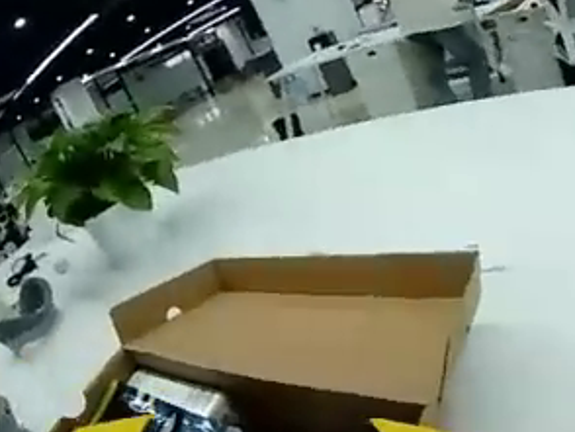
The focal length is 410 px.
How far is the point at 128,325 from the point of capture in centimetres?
36.7

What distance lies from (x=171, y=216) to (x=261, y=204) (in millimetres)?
293

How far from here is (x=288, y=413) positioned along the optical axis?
26.3 cm

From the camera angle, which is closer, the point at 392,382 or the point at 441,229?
the point at 392,382

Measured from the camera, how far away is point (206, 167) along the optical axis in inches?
51.40

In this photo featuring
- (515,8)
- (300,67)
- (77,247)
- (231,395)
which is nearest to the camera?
(231,395)

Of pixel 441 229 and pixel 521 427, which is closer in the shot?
pixel 521 427

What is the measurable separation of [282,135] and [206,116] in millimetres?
2232

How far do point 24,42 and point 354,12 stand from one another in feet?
14.71

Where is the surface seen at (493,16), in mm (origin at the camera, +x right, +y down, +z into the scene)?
(1470, -1402, 2388)

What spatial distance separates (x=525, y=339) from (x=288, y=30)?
5.80 metres

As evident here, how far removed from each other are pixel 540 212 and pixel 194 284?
42.1 cm

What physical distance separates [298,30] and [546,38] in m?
3.78

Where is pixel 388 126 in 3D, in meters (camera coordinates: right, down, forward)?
(0.243, -0.215, 0.952)

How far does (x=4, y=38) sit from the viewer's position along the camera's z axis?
11.417 ft

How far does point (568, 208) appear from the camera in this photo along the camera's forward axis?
417 mm

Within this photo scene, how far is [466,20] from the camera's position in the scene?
86.80 inches

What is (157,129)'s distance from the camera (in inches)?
30.35

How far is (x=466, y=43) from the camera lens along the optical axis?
228.6cm

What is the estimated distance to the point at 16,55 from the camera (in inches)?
161.72

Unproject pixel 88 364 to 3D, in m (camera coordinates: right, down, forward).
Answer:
(-0.286, 0.216, 0.522)

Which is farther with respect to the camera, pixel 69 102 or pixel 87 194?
pixel 69 102

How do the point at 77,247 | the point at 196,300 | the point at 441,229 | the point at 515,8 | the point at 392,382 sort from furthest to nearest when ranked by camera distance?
the point at 515,8, the point at 77,247, the point at 441,229, the point at 196,300, the point at 392,382
